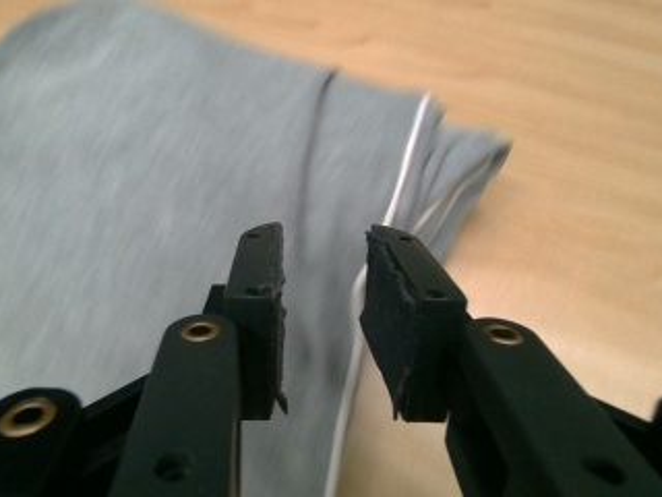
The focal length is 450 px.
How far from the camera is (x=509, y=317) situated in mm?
164

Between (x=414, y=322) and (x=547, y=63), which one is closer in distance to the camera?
(x=414, y=322)

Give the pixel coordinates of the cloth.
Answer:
[108,187]

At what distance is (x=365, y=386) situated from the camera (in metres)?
0.15

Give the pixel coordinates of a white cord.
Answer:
[408,156]

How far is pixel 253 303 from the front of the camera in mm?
75

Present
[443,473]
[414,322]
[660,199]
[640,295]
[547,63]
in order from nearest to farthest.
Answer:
[414,322], [443,473], [640,295], [660,199], [547,63]

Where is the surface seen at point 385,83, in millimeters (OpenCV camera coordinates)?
(27, -84, 233)

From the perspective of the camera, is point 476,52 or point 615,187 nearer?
point 615,187

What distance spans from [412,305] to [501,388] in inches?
0.79

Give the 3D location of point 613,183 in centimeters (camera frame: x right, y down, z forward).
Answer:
(11.6, -2.7, 19.6)

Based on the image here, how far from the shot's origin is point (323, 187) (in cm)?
14.8

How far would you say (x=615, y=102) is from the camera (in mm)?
223

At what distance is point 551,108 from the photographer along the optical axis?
0.22 m

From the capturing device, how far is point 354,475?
134 mm

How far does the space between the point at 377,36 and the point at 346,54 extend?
2.3cm

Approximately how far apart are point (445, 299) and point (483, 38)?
0.727 ft

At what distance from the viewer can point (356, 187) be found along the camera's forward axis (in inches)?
5.75

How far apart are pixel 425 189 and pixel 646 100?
14.7 centimetres
